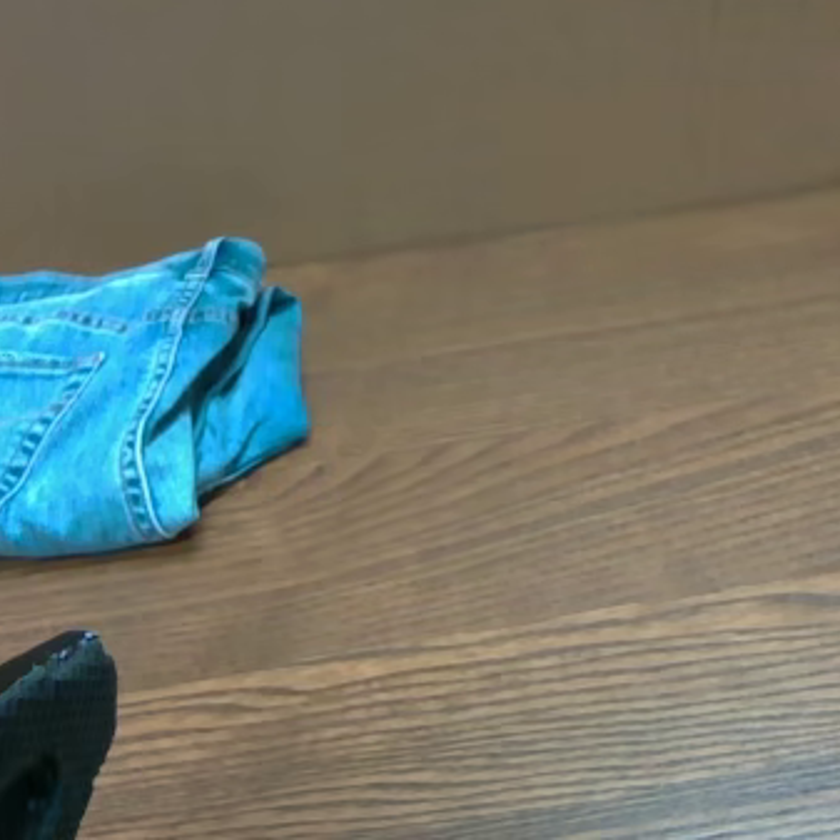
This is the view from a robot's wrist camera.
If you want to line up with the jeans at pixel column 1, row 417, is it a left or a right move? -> Left.
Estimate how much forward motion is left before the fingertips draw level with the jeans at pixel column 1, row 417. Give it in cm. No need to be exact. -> 27 cm.
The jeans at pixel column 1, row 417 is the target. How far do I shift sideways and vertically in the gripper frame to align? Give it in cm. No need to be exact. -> 24 cm left / 11 cm down.
